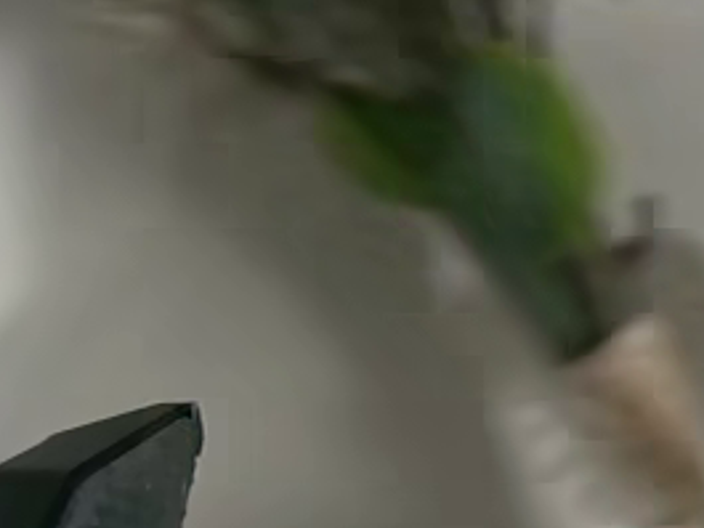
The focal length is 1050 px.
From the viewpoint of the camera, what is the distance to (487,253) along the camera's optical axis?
0.121 metres

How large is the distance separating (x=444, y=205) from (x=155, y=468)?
0.158 ft

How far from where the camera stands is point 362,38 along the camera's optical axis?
0.382 feet

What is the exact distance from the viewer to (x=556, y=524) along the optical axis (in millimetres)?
138

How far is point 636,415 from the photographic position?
0.385 ft

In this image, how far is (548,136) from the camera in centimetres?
11.7

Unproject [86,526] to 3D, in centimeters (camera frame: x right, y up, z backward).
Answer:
(-1.9, -1.9, -7.5)

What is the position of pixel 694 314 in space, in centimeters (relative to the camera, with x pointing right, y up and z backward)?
(5.1, -0.7, -15.2)

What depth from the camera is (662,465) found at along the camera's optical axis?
118 mm

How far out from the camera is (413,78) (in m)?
0.117

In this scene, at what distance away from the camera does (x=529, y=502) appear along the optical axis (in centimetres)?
13.9

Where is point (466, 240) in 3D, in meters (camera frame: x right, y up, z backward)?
(0.014, 0.003, -0.123)

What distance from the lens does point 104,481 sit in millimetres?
79
